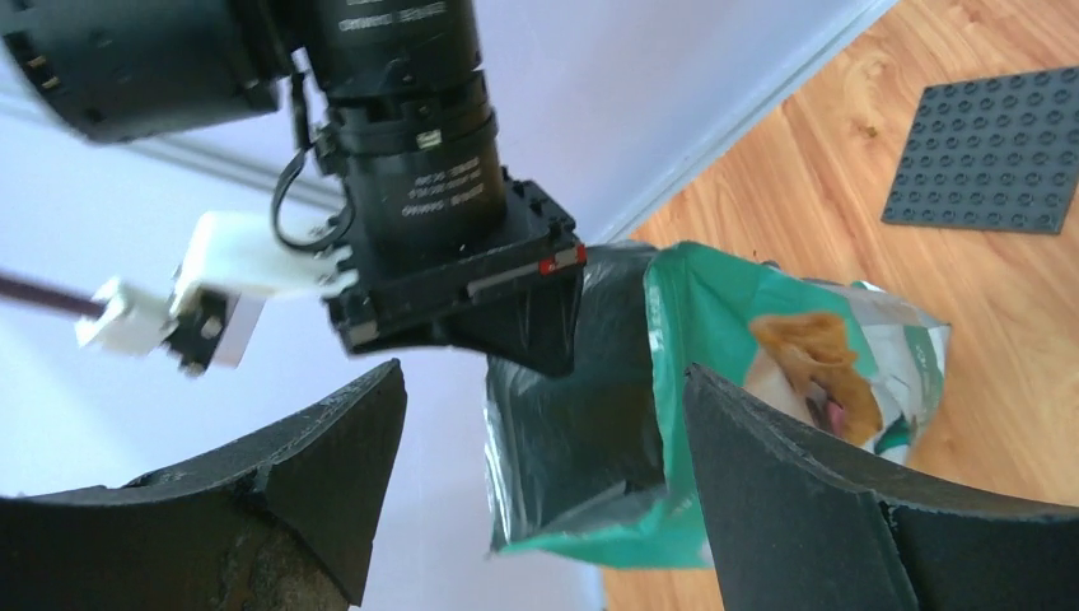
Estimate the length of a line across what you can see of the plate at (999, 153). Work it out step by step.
Physical size ≈ 13.2 cm
Edges: (978, 230), (988, 77)
Size in pixels = √((988 − 978)² + (230 − 77)²) = 153 px
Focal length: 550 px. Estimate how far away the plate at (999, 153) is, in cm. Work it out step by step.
Distance = focal length × physical size / size in pixels = 550 × 13.2 / 153 = 47.5 cm
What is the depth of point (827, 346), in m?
0.274
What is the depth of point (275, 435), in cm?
9.4
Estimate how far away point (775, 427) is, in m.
0.102
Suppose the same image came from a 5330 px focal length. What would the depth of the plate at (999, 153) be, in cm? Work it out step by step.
Distance = focal length × physical size / size in pixels = 5330 × 13.2 / 153 = 459.8 cm
